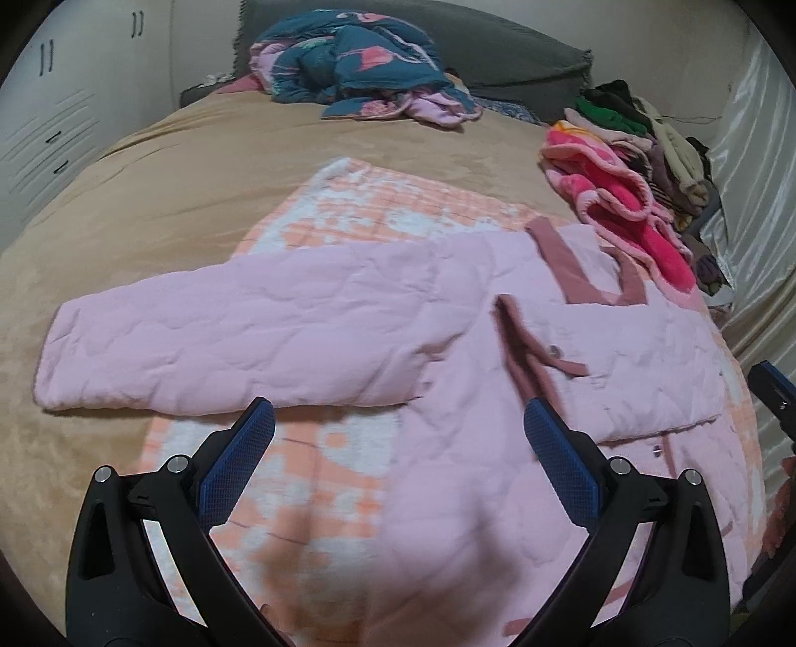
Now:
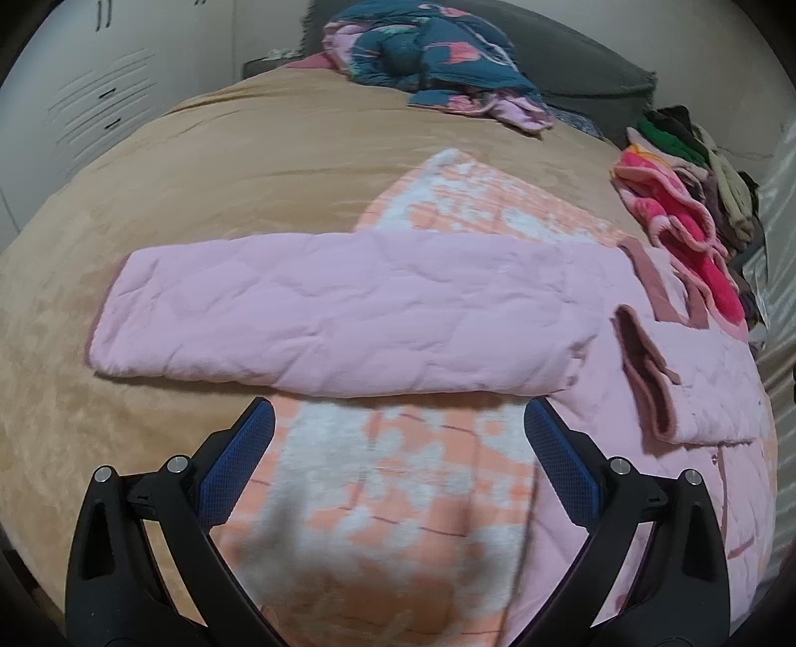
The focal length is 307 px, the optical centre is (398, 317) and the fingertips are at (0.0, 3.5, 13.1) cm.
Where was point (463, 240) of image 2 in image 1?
[323, 253]
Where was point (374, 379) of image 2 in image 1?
[211, 399]
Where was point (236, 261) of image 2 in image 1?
[128, 304]
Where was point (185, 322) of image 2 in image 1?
[92, 361]
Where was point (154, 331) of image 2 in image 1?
[73, 370]
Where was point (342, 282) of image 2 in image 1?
[198, 314]
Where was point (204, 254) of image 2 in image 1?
[109, 300]
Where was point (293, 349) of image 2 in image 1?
[156, 376]
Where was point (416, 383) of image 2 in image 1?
[244, 400]
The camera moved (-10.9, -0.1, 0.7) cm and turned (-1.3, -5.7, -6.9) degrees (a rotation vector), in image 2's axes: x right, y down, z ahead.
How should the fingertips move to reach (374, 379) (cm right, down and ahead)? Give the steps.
Match in image 1: (211, 399)
Lens distortion: too large to triangulate
Estimated depth ≈ 20.1 cm
Right of the camera = (x - centre x) × depth / focal length = (374 - 398) × 20.1 / 307 = -1.6 cm
Down from the camera = (y - centre y) × depth / focal length = (379 - 317) × 20.1 / 307 = 4.1 cm
From the fingertips = (right, down, depth) - fingertips = (-1.6, 4.1, 20.1) - (0.0, 3.5, 13.1) = (-1.6, 0.6, 7.0) cm
Between the fingers? no
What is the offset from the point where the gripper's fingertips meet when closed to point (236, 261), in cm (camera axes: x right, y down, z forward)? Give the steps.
Match in image 1: (128, 304)
Lens distortion: too large to triangulate
Estimated depth ≈ 25.1 cm
Right of the camera ≈ -14.9 cm
Down from the camera ≈ -5.1 cm
From the fingertips = (right, down, depth) - fingertips = (-14.9, -5.1, 25.1) - (0.0, 3.5, 13.1) = (-14.9, -8.6, 12.0) cm
Between the fingers? no
